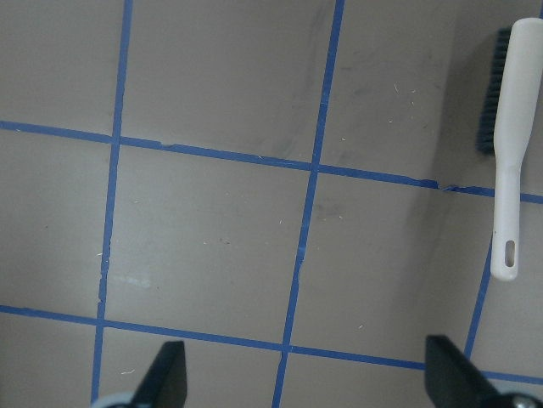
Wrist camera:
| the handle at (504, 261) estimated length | 0.121 metres |
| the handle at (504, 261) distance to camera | 0.409 metres |
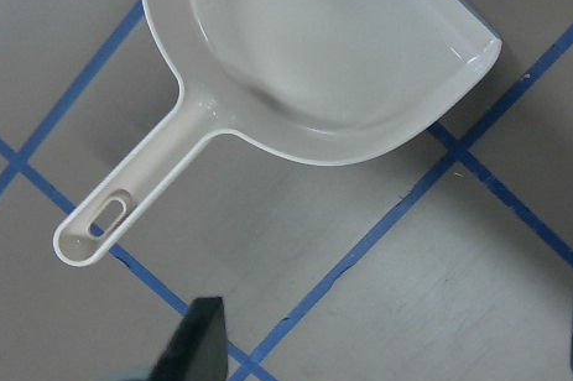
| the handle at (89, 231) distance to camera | 0.358 metres |
